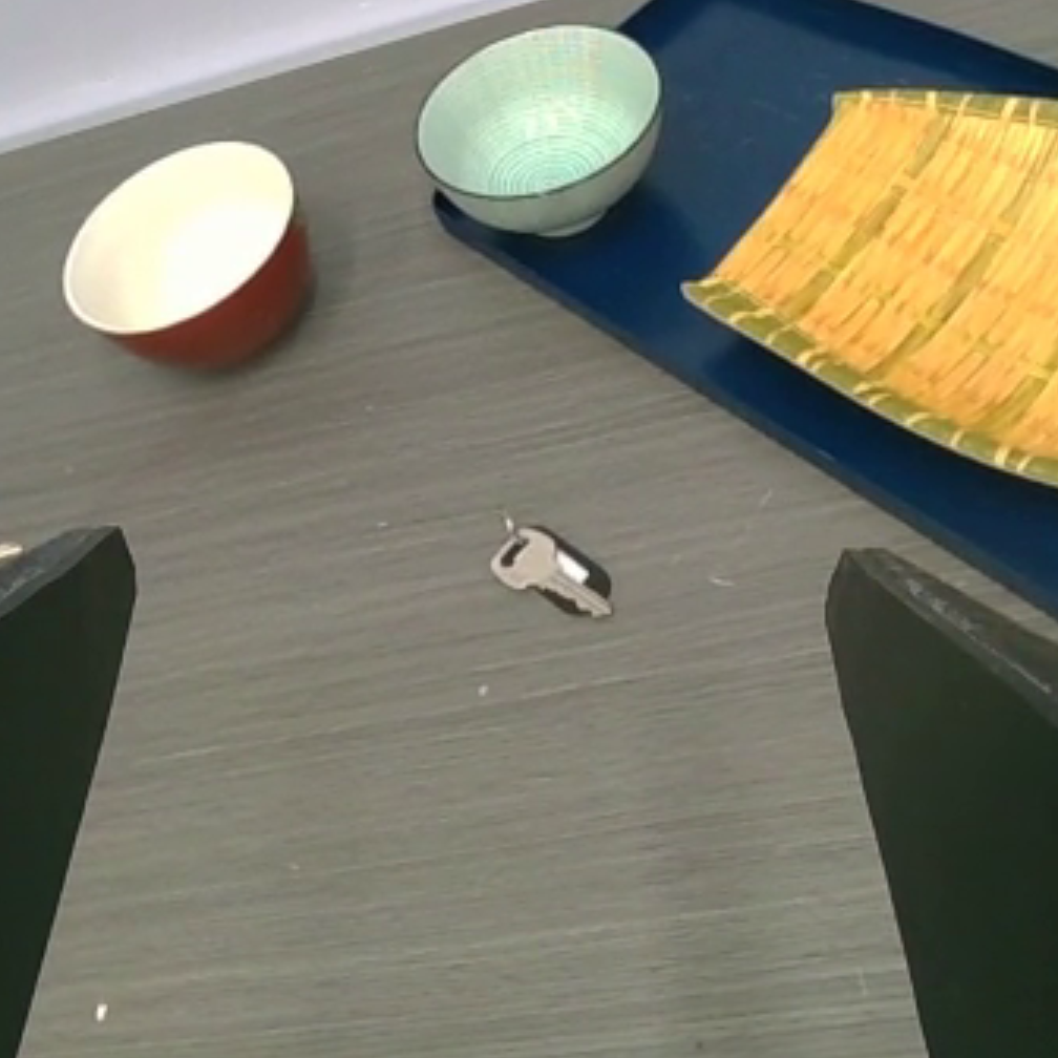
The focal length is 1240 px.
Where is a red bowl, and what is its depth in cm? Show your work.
Pixel: (190, 253)
Edge pixels: (63, 294), (308, 233)
Size in the image = sqrt((308 - 63)^2 + (294 - 233)^2) = 252 px
Real size: about 11.5 cm
Depth = focal length * real size / size in the image = 1240 * 11.5 / 252 = 56.6 cm
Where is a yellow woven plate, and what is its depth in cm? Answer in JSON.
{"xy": [1040, 275], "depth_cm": 47.1}
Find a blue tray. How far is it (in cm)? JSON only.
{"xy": [804, 23], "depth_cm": 60.8}
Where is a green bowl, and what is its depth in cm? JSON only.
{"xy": [540, 127], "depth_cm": 57.3}
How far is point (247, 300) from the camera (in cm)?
53.3
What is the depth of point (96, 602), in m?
0.143
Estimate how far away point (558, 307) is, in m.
0.550
